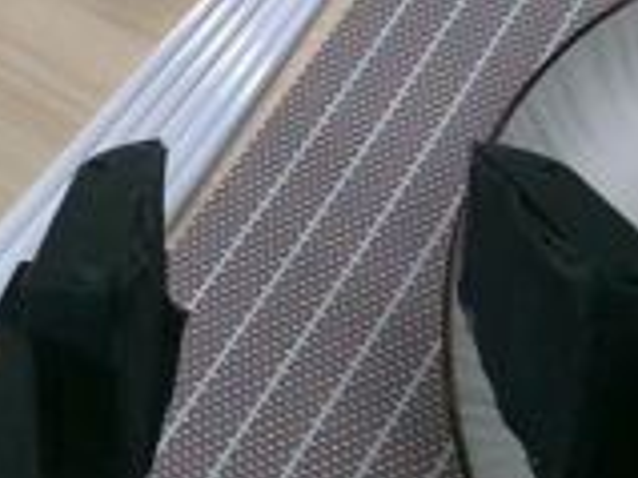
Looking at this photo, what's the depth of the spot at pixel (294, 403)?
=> 19.2 cm
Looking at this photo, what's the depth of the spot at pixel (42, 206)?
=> 20.8 cm
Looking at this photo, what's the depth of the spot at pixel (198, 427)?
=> 19.1 cm
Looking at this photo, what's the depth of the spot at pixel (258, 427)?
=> 19.1 cm
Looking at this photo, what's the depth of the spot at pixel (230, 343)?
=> 19.7 cm
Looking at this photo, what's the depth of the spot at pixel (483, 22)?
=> 22.5 cm
